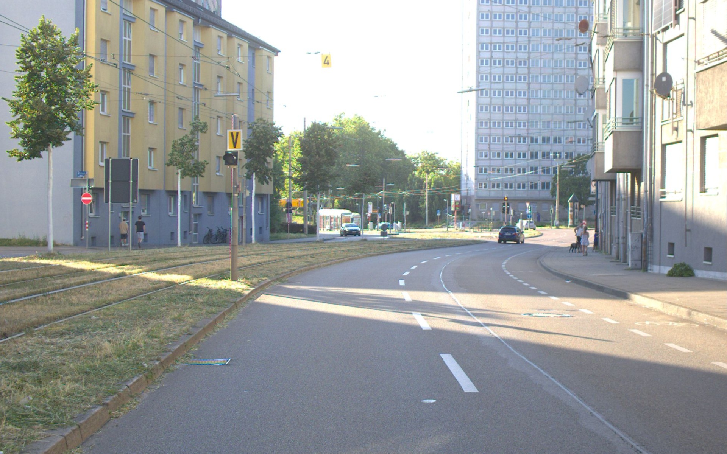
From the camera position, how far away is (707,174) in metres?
31.2

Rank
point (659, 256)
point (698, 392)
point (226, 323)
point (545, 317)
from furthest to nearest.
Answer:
point (659, 256), point (545, 317), point (226, 323), point (698, 392)

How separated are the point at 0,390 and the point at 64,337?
5.05 meters

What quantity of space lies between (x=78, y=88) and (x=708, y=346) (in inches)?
1124

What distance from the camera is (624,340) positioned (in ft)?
51.4

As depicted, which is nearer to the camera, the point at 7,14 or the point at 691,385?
the point at 691,385

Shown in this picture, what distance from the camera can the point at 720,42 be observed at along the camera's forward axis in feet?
89.2

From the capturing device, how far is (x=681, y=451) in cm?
832

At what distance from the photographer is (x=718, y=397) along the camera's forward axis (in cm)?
1089

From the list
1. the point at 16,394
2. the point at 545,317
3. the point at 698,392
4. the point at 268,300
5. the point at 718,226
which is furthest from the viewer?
the point at 718,226

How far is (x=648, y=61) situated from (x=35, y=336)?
93.6ft

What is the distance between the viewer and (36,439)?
786cm

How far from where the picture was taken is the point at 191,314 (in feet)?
53.8

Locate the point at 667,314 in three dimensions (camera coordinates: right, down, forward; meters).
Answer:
(4.71, 1.42, 19.95)

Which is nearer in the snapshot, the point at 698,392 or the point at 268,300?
the point at 698,392

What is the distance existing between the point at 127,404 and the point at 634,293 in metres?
17.4

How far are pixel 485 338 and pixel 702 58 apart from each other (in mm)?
18372

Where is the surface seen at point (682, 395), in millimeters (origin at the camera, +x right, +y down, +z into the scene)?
(2712, 1451, 10965)

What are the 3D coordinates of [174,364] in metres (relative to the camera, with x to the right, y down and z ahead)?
(-1.73, 1.31, 12.04)

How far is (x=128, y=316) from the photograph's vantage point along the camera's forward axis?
1663 centimetres

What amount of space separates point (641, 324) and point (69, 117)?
25.7 metres

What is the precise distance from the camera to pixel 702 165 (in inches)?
1248

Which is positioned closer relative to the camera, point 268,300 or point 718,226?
point 268,300
